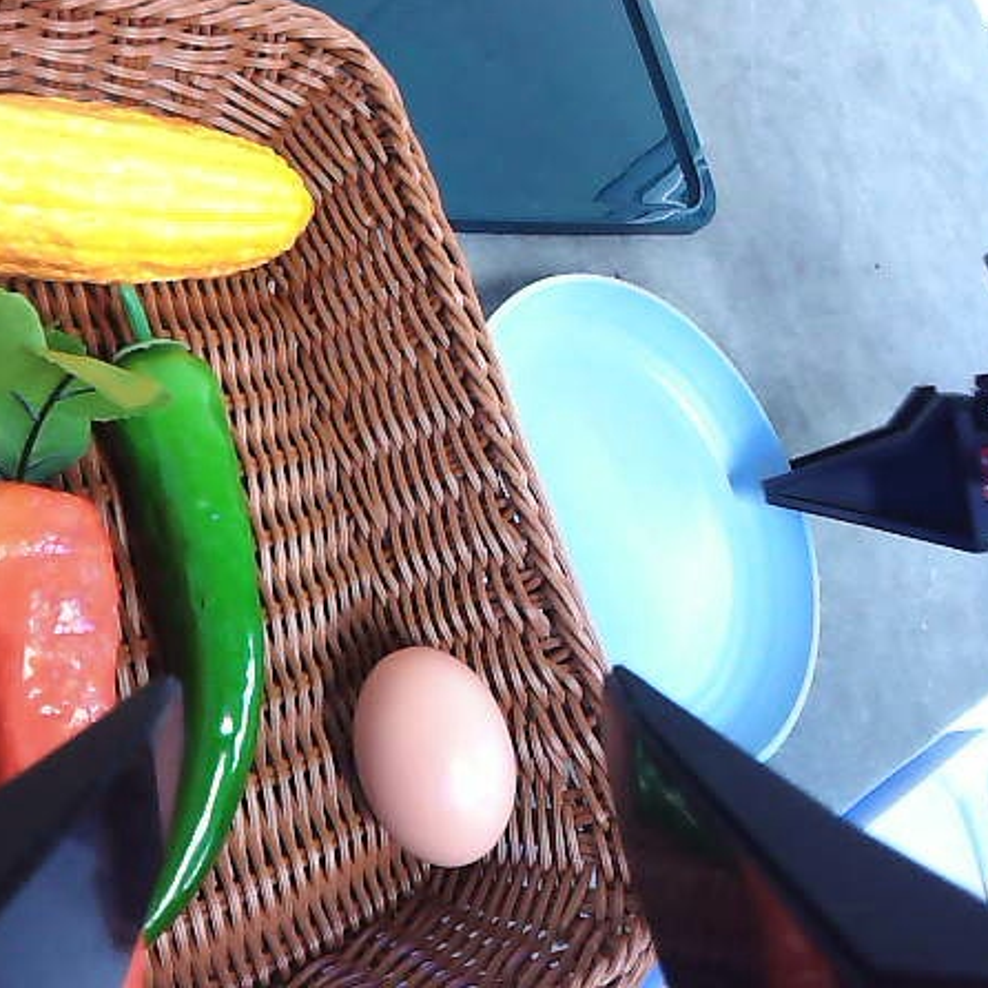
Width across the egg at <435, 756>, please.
45 millimeters

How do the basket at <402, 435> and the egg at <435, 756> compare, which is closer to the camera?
the egg

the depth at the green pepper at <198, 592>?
256 millimeters

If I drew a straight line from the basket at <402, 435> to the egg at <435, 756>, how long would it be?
99 millimeters

